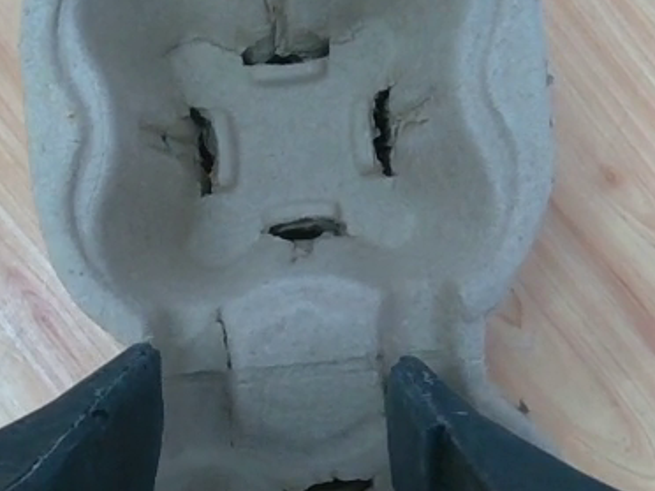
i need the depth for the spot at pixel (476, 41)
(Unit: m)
0.155 m
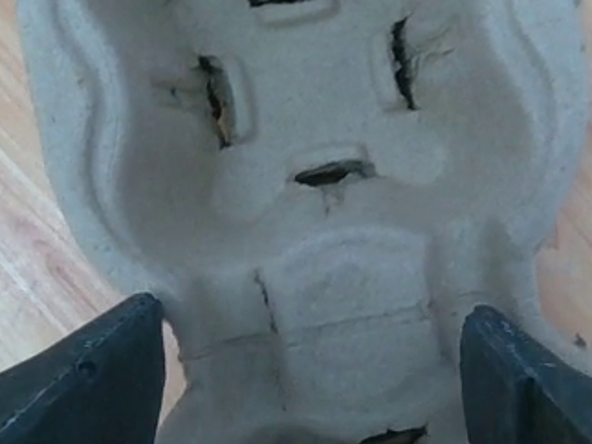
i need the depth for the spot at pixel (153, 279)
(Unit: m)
0.152 m
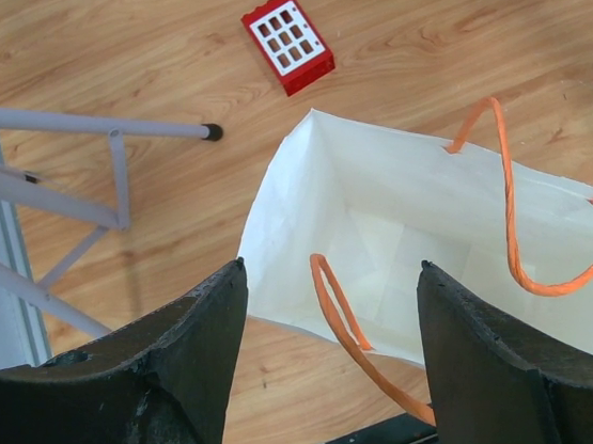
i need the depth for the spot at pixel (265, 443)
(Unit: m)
0.470 m
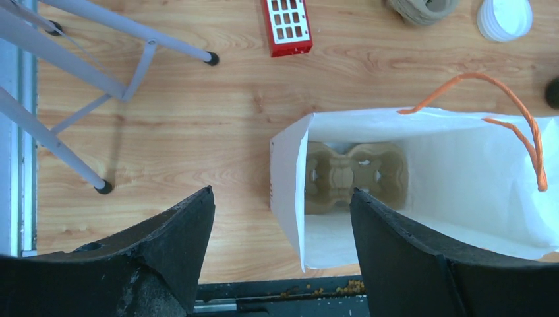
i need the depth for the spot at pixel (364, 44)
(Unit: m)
0.484 m
